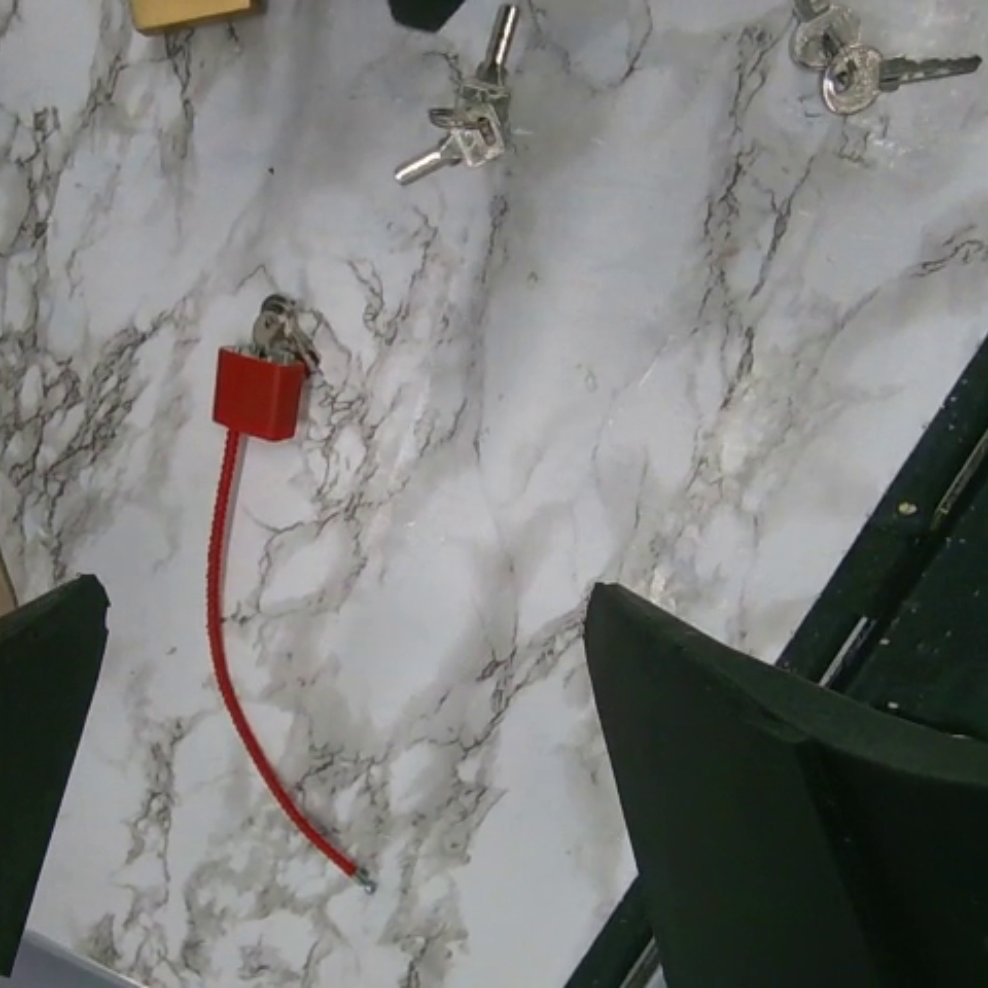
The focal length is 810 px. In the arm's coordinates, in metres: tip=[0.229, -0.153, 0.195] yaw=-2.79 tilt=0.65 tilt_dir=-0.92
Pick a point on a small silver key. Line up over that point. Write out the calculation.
Small silver key: pixel (859, 73)
Going straight down, the gripper lands at: (464, 436)
Offset right in the image ≈ 0.126 m
Offset up in the image ≈ 0.124 m
Image right, in the arm's axes = (cos(yaw), sin(yaw)) = (cos(-2.79), sin(-2.79)) = (-0.939, -0.344)
Image up, in the arm's axes = (-sin(yaw), cos(yaw)) = (0.344, -0.939)
Move = offset right · image right + offset up · image up = 0.126 · (-0.939, -0.344) + 0.124 · (0.344, -0.939) = (-0.076, -0.160) m
Target = tip + move = (0.229, -0.153) + (-0.076, -0.160) = (0.153, -0.313) m
Distance to move = √((-0.076)² + (-0.160)²) = 0.177 m
Lined up already (within 0.02 m)? 0.177 ≥ 0.02, so no
